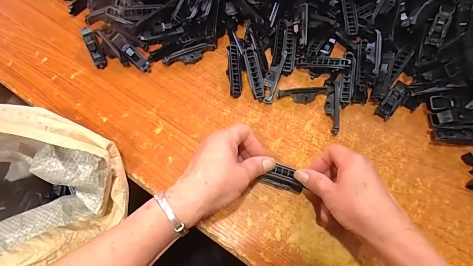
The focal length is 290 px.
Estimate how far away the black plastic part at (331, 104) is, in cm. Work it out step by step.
Endpoints: (334, 81), (334, 134)
Real size ≈ 7.5 cm
Size in the image = 134 - 81 = 53 px
Distance = focal length × real size / size in the image = 290 × 7.5 / 53 = 41.0 cm
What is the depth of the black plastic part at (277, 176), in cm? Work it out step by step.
Endpoints: (258, 177), (301, 191)
Real size ≈ 5.7 cm
Size in the image = √((301 - 258)² + (191 - 177)²) = 45 px
Distance = focal length × real size / size in the image = 290 × 5.7 / 45 = 36.7 cm
